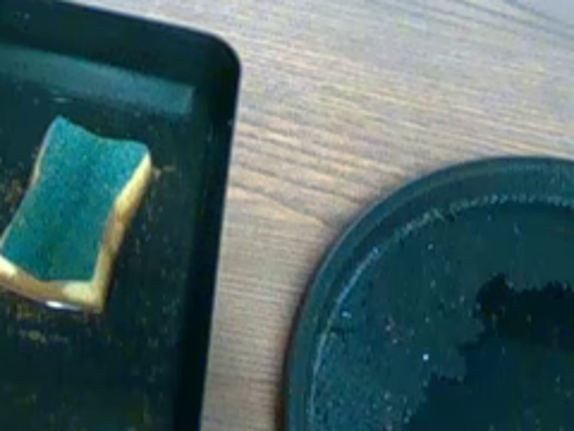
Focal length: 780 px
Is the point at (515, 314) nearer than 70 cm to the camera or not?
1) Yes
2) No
1
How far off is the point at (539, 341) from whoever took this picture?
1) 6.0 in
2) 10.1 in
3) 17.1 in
3
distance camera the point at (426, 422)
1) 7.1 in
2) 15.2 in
2
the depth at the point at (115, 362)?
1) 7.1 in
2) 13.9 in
2
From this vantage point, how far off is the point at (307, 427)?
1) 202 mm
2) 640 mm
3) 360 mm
3
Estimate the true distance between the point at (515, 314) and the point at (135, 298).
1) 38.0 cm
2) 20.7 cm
2
